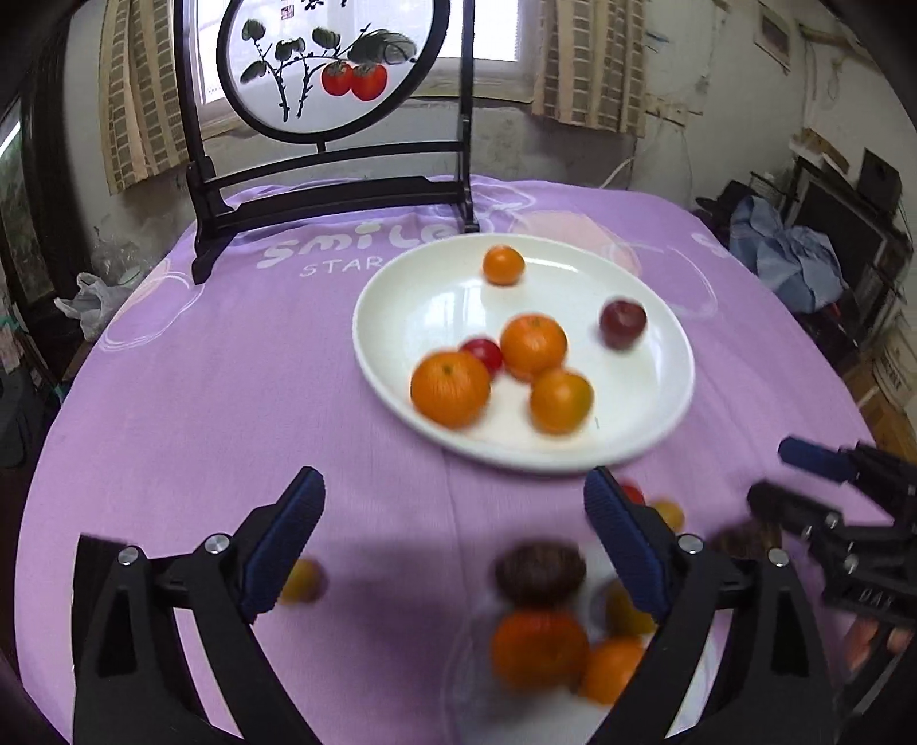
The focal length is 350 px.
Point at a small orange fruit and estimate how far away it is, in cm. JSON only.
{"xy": [503, 265], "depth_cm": 29.9}
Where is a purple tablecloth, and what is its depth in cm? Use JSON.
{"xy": [230, 373], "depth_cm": 24.1}
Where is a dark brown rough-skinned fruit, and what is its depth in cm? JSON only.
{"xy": [540, 573], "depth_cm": 13.3}
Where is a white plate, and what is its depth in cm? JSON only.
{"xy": [402, 298], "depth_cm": 28.3}
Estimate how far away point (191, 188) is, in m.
0.30
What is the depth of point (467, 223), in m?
0.37
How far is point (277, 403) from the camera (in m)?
0.23
